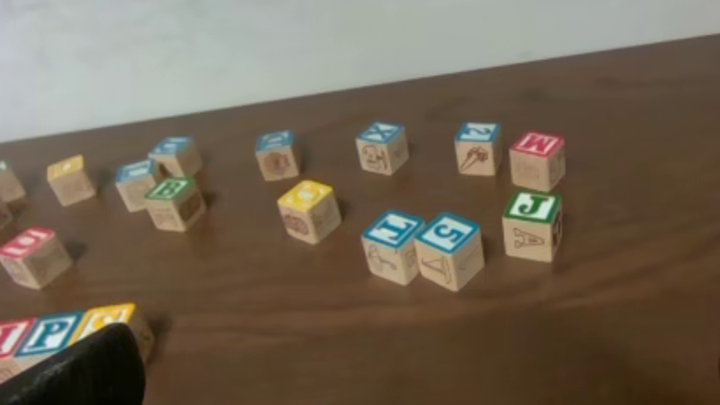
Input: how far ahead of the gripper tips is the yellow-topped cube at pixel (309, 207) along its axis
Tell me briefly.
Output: Approximately 265 millimeters.
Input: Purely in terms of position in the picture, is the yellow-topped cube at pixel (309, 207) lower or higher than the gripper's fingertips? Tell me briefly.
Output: The yellow-topped cube at pixel (309, 207) is higher in the picture.
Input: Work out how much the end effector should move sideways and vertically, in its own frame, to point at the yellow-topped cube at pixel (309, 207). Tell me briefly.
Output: Move the gripper 75 millimeters left and 117 millimeters down.
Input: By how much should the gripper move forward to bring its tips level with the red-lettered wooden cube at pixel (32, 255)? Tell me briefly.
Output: 257 millimeters along the approach axis.
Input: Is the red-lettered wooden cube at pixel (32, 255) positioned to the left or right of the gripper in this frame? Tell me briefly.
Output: left
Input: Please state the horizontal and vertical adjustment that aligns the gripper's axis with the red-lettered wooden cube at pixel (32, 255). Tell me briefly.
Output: Move 271 millimeters left and 151 millimeters down.
